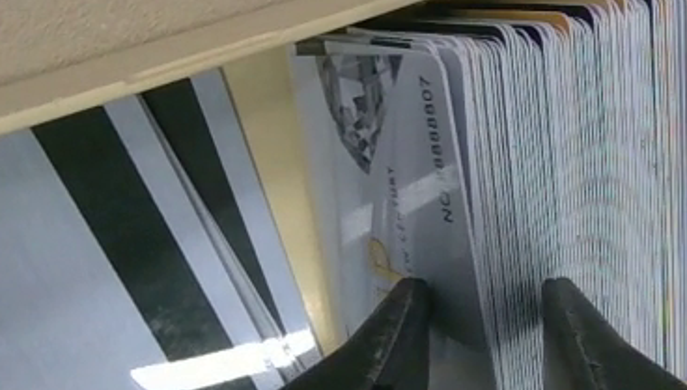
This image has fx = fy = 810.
the camera and the point at [202, 320] more than 40 cm apart?
a) No
b) Yes
a
the camera and the point at [486, 81] more than 9 cm apart?
a) No
b) Yes
b
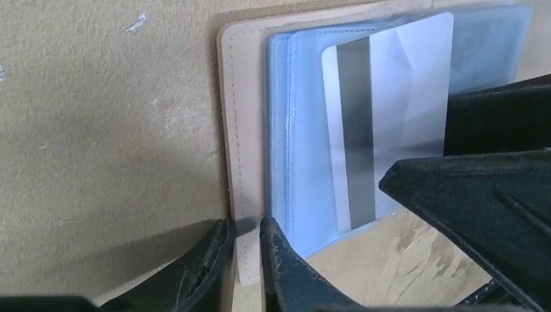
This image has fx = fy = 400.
the camera and the point at [333, 185] more than 10 cm apart?
a) No
b) Yes
b
the camera and the point at [455, 172] more than 21 cm apart?
a) No
b) Yes
a
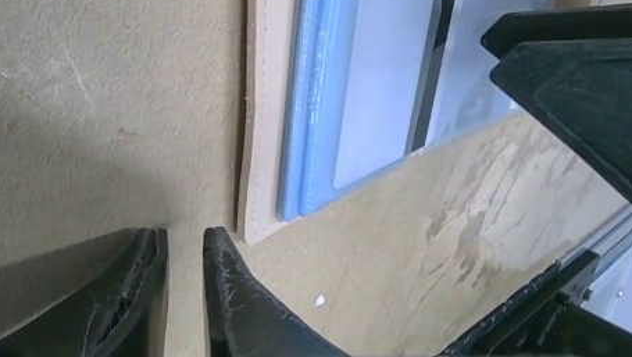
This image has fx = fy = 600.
the camera and the point at [414, 63] more than 40 cm apart?
a) No
b) Yes
a
the camera and the point at [328, 291] more than 37 cm apart?
a) Yes
b) No
b
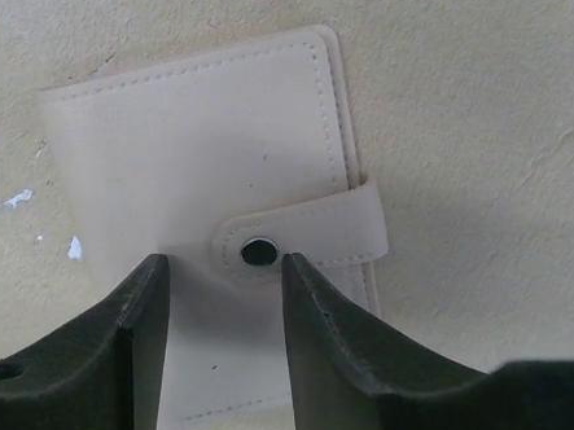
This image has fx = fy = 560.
the camera and the point at [7, 216] more than 20 cm apart?
a) No
b) Yes
a
the camera and the point at [319, 373] more than 20 cm apart?
a) No
b) Yes
a
